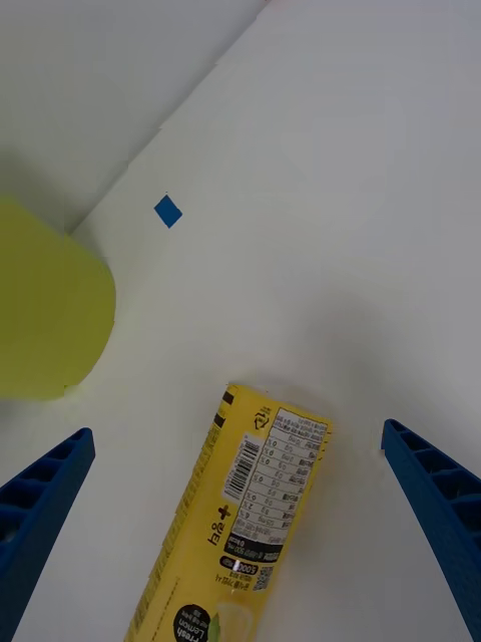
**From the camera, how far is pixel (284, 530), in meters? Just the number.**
0.194

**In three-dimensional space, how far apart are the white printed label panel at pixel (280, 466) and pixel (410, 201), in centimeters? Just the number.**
19.0

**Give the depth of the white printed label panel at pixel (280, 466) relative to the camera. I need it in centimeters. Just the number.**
19.0

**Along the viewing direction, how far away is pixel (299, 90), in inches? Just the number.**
13.4

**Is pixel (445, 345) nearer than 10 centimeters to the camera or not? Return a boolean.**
False

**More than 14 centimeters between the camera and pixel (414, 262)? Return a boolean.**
True

